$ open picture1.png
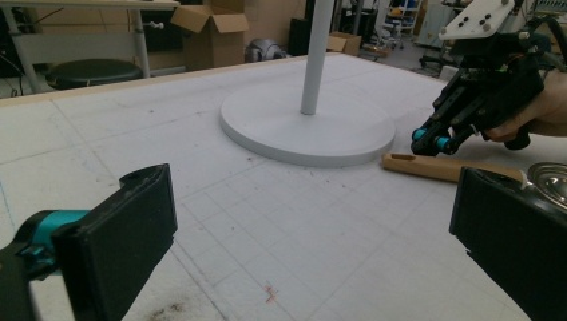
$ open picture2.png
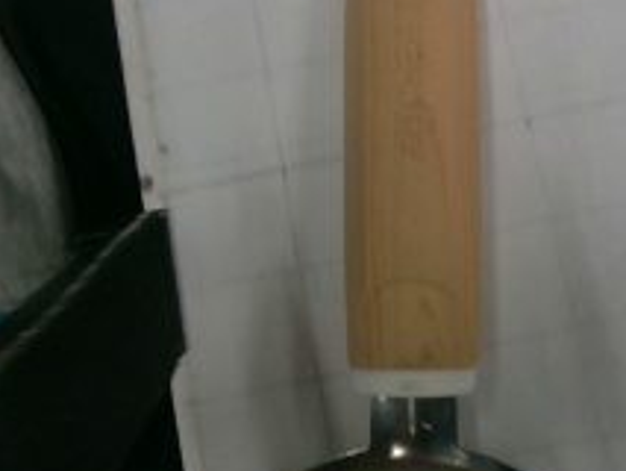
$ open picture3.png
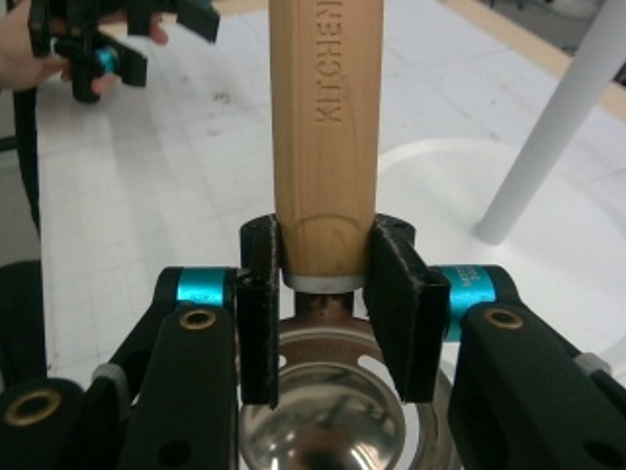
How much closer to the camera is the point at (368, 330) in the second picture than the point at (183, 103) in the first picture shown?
28 cm

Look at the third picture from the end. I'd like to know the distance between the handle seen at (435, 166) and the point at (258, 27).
289 cm

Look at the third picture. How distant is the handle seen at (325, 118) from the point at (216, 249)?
21 cm

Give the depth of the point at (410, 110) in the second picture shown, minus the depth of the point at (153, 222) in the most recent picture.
-20 cm

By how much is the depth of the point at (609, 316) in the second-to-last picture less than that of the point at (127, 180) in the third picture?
22 cm

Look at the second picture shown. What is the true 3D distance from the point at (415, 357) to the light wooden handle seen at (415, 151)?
3 cm

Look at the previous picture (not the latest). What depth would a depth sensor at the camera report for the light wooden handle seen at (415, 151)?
11 cm

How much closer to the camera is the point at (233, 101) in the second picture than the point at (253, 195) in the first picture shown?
10 cm

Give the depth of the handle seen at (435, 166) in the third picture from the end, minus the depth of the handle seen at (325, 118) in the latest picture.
18 cm

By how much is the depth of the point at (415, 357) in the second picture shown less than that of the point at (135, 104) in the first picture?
26 cm

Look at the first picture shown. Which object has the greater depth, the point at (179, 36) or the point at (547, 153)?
The point at (179, 36)

